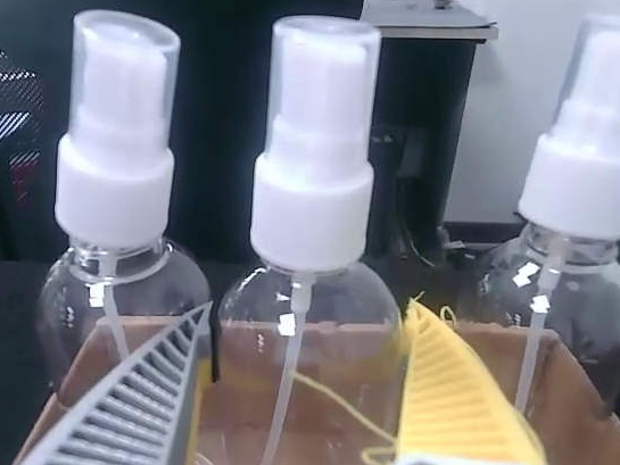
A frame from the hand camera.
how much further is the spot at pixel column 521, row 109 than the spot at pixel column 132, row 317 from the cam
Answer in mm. 1439 mm.
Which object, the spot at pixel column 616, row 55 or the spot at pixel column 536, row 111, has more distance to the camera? The spot at pixel column 536, row 111.
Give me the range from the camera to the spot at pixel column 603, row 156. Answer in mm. 99 mm.
